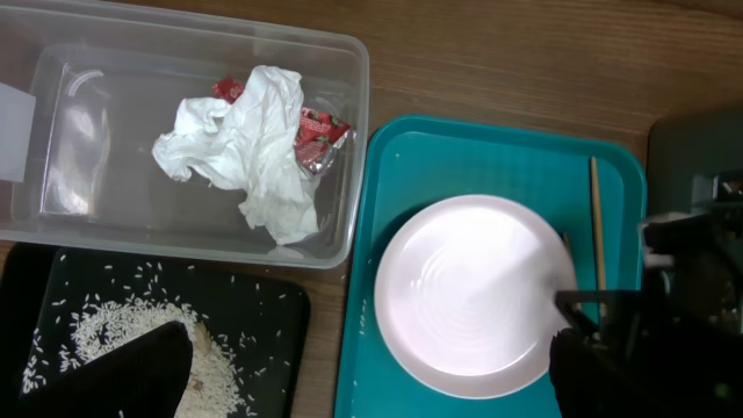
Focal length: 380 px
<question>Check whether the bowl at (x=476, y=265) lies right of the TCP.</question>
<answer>yes</answer>
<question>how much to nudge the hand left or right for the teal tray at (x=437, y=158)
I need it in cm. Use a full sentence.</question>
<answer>The left-right offset of the teal tray at (x=437, y=158) with respect to the end effector is 6.9 centimeters right.</answer>
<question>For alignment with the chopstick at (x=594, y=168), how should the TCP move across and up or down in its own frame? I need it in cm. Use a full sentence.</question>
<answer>To line the gripper up with the chopstick at (x=594, y=168) in its own frame, it should move 24.5 centimeters right and 6.9 centimeters down.</answer>
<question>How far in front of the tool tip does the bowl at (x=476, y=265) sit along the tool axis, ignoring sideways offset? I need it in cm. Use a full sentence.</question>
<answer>Looking down the gripper's axis, the fingertips are behind the bowl at (x=476, y=265) by 24.3 centimeters.</answer>
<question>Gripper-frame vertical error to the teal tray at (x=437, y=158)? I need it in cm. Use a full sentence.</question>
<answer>In gripper coordinates, the vertical correction needed to align with the teal tray at (x=437, y=158) is 5.5 centimeters down.</answer>
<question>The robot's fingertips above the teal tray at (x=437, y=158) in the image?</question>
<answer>No.</answer>
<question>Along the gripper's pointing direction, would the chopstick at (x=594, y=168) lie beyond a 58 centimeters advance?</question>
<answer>no</answer>
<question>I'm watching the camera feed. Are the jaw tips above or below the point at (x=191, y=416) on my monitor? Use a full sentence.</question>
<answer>The jaw tips appear above the point at (x=191, y=416) in the picture.</answer>
